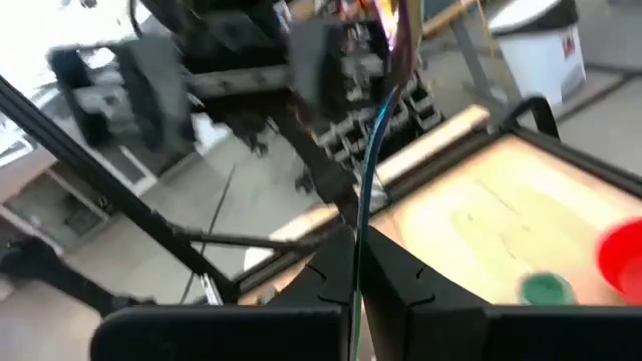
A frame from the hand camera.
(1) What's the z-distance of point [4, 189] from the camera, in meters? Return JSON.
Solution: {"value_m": 4.148}
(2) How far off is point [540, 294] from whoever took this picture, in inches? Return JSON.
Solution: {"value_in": 11.9}
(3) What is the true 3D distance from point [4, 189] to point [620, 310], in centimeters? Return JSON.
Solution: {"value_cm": 583.2}
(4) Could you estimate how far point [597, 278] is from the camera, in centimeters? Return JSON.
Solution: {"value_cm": 38.0}
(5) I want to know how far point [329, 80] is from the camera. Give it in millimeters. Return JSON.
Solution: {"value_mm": 191}
